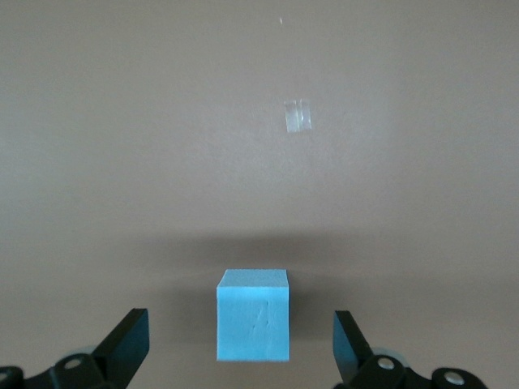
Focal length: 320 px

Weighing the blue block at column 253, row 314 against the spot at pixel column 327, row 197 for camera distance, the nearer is the blue block at column 253, row 314.
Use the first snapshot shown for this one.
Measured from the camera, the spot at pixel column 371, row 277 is 29.9 centimetres away.
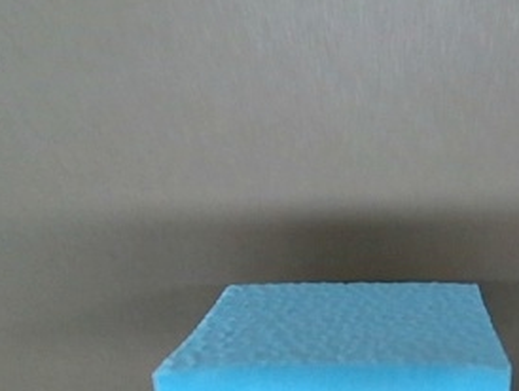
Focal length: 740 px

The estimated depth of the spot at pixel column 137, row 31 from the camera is 17.1 centimetres.
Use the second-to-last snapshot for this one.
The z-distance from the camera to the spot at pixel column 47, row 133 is 30.1 centimetres.
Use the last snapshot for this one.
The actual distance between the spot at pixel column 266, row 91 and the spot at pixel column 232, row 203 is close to 2.6 centimetres.
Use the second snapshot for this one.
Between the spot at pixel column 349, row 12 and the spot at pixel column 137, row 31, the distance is 4.8 centimetres.
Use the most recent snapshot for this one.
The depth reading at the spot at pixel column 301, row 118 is 16.6 centimetres.
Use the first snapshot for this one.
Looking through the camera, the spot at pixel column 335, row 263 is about 30.0 centimetres away.
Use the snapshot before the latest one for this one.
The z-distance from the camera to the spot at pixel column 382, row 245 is 29.8 centimetres.
